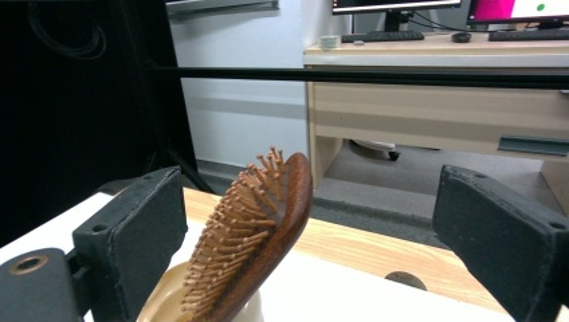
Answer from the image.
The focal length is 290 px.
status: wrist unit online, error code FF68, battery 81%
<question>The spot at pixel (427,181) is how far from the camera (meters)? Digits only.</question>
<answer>1.604</answer>
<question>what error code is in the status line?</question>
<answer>FF68</answer>
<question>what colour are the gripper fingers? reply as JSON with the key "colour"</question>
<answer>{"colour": "black"}</answer>
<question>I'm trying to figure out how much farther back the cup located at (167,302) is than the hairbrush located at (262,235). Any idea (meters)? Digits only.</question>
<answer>0.079</answer>
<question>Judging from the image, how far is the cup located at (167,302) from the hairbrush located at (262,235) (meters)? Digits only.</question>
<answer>0.135</answer>
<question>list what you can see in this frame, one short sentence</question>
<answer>There's a hairbrush standing in a round container between the gripper fingers, with desks, monitors, keyboards and a mouse behind.</answer>
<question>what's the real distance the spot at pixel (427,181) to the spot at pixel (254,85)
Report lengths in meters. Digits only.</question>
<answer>1.072</answer>
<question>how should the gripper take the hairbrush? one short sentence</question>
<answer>Close the fingers gently on the solid edges of its head, avoid pressing on the bristles, and lift it straight up out of the container.</answer>
